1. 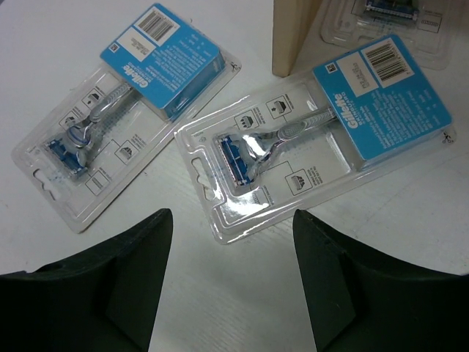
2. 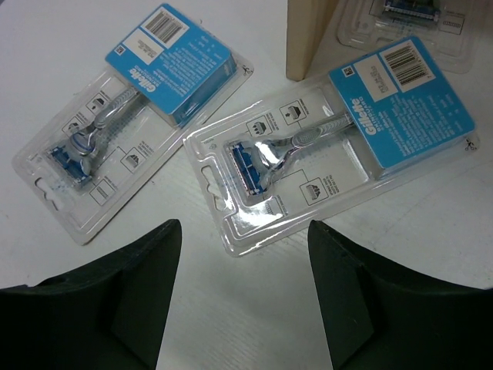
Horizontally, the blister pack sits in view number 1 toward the right.
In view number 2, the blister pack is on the right.
